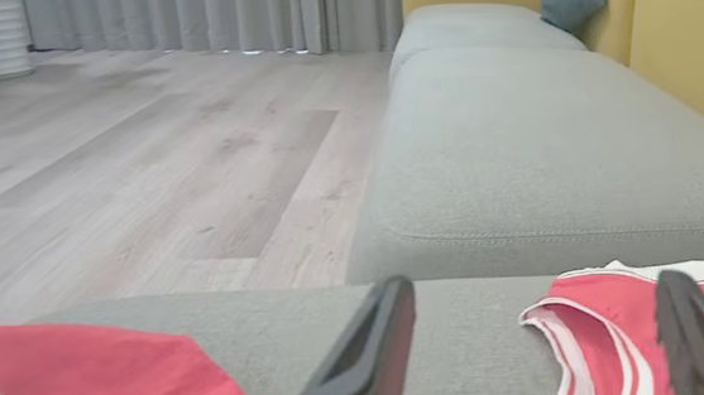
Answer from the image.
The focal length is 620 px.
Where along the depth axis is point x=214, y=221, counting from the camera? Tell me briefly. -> Seen from the camera, point x=214, y=221 lies at a depth of 155.7 cm.
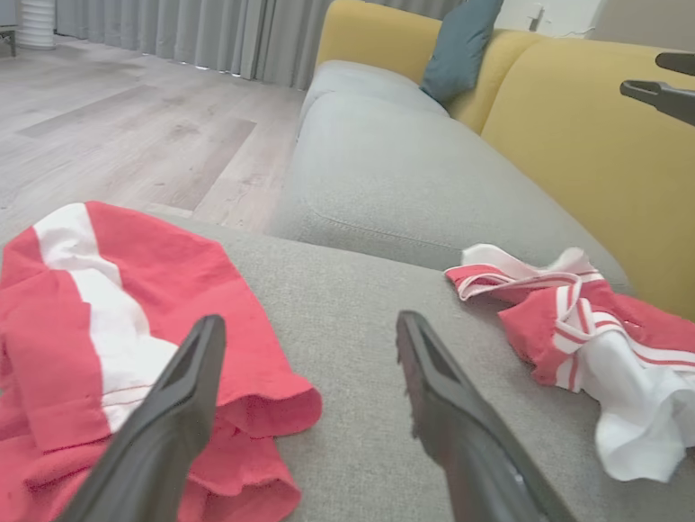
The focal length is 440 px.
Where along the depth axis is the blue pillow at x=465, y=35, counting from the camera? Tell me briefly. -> Seen from the camera, the blue pillow at x=465, y=35 lies at a depth of 177.8 cm.
